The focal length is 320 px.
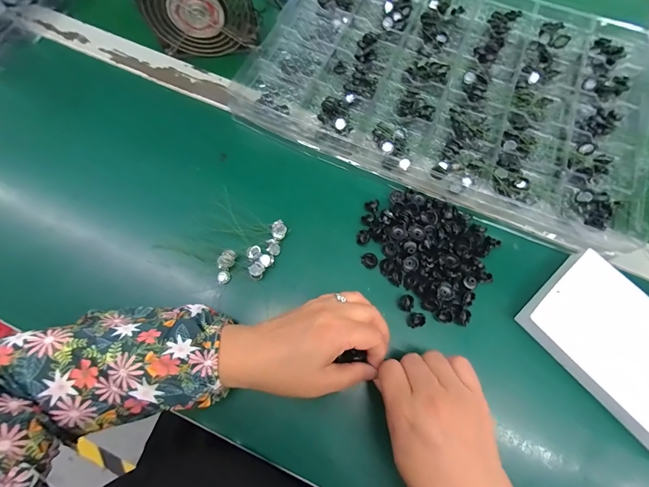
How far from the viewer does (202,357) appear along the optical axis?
0.239 m

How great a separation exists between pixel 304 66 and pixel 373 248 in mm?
238

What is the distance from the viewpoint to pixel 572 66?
15.79 inches

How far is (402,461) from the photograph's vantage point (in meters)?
0.225

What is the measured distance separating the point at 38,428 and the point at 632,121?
2.038 feet

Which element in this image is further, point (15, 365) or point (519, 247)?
point (519, 247)

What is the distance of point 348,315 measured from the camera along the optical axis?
26.4 centimetres

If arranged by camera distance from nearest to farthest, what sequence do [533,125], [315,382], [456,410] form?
1. [456,410]
2. [315,382]
3. [533,125]

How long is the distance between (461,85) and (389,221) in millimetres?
207

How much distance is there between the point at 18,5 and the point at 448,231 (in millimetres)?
586

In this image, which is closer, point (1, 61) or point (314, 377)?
point (314, 377)

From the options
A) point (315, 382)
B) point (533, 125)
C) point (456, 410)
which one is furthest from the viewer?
point (533, 125)

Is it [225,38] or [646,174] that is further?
[225,38]

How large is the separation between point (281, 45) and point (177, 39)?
131 mm

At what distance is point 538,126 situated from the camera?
375 mm

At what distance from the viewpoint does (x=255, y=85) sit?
0.373m

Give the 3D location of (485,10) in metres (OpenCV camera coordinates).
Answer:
(0.212, -0.306, 0.425)

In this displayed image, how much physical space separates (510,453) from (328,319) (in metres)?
0.207

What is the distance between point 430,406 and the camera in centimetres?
22.8

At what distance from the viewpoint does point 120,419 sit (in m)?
0.247

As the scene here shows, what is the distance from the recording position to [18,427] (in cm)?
20.3

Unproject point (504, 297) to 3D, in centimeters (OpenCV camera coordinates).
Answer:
(18.0, 5.4, 32.1)

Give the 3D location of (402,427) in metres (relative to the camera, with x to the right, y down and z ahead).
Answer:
(0.055, 0.131, 0.230)
